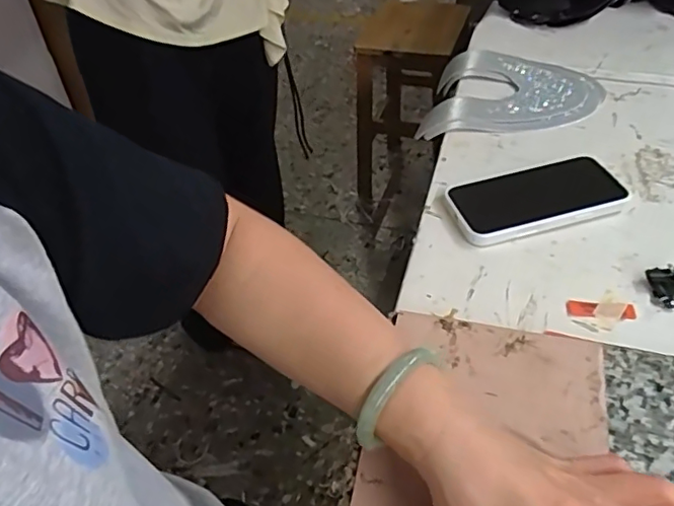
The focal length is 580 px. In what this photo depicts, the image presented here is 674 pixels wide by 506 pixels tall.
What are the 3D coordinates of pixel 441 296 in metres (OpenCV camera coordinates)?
(0.087, 0.037, 0.482)

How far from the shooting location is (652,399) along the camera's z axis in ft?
1.224

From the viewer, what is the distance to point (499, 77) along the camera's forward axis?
0.749 meters

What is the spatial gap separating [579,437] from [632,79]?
0.559m

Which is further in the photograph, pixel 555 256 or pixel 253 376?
pixel 253 376

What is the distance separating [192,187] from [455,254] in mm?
260

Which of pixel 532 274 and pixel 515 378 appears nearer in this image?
pixel 515 378

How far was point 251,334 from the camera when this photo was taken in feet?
1.195

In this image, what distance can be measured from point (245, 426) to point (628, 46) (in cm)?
97.5

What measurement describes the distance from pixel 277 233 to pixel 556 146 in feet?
1.253

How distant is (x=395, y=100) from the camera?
1.664m

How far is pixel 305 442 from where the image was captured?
117.0 centimetres

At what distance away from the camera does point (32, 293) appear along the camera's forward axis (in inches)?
9.34

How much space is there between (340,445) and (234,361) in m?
0.327

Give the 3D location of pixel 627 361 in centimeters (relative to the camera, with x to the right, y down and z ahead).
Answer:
(20.2, 7.5, 39.5)

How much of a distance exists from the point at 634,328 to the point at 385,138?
154.6cm

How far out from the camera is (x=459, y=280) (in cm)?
49.5

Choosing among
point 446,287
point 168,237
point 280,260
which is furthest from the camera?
point 446,287

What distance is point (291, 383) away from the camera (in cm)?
125.9

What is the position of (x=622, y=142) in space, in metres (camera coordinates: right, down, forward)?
(0.317, -0.123, 0.637)

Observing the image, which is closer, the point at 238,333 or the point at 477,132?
the point at 238,333

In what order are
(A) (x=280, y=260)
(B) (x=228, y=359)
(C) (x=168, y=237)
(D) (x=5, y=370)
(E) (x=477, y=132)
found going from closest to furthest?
1. (D) (x=5, y=370)
2. (C) (x=168, y=237)
3. (A) (x=280, y=260)
4. (E) (x=477, y=132)
5. (B) (x=228, y=359)

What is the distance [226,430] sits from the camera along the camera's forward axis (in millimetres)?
1209
